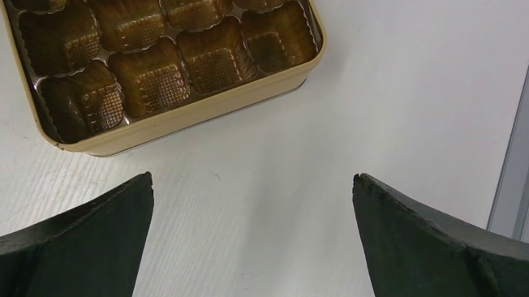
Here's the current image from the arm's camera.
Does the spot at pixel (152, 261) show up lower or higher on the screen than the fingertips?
lower
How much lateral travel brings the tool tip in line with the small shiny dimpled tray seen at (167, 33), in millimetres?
left: 52
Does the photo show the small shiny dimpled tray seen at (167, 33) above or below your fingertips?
above
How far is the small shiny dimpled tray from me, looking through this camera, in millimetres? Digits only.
212
